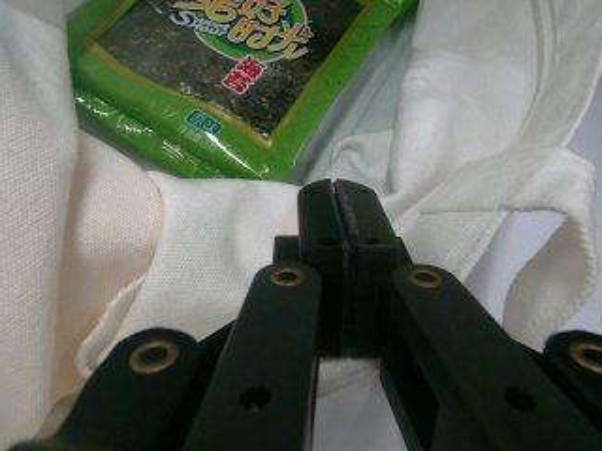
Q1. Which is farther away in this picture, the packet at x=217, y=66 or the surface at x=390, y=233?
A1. packet at x=217, y=66

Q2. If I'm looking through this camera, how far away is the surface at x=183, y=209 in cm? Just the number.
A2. 11.7

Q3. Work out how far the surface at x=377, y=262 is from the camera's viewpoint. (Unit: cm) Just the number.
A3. 8.3

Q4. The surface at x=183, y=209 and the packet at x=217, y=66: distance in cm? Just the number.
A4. 7.5

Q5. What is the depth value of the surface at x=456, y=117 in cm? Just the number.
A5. 15.1

